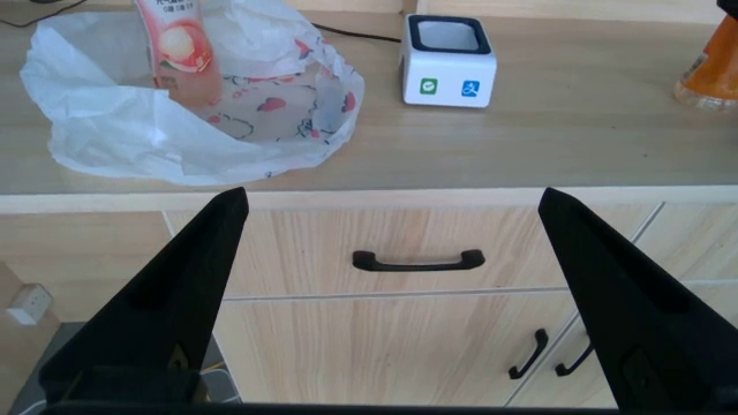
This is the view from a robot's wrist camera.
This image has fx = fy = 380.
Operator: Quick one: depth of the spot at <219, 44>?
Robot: about 47 cm
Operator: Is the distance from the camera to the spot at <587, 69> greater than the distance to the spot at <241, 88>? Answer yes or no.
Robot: yes
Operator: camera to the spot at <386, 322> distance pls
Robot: about 47 cm
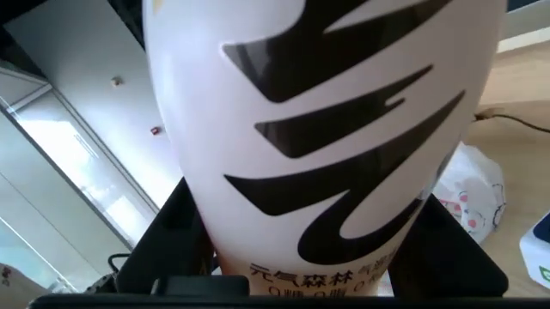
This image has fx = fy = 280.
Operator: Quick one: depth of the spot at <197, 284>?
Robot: about 6 cm
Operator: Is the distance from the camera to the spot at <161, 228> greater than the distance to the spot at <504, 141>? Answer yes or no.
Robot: no
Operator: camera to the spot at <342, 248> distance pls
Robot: about 7 cm
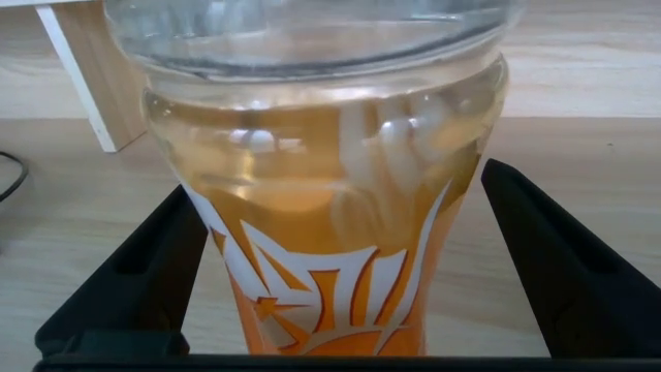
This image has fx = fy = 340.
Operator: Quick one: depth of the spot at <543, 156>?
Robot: about 33 cm
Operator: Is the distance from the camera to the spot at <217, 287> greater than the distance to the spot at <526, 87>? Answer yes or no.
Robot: no
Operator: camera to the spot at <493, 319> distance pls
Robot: about 19 cm
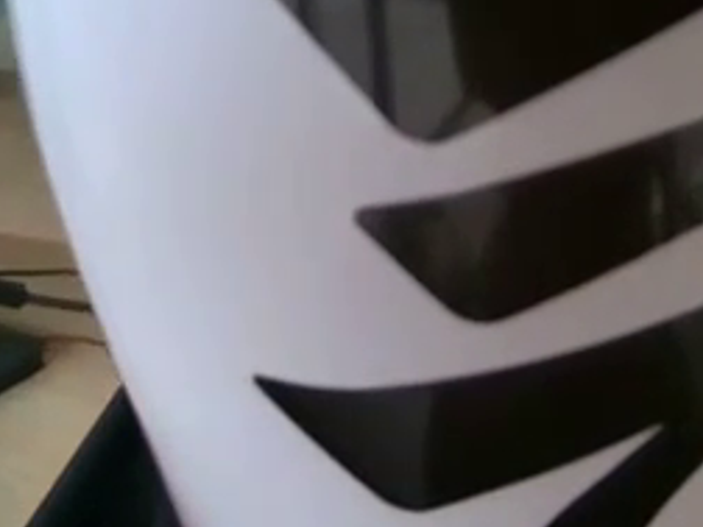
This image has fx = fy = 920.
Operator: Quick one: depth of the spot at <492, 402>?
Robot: about 5 cm
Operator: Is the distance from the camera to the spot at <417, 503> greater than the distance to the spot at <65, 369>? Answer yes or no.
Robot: no
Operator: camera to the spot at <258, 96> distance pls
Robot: about 5 cm
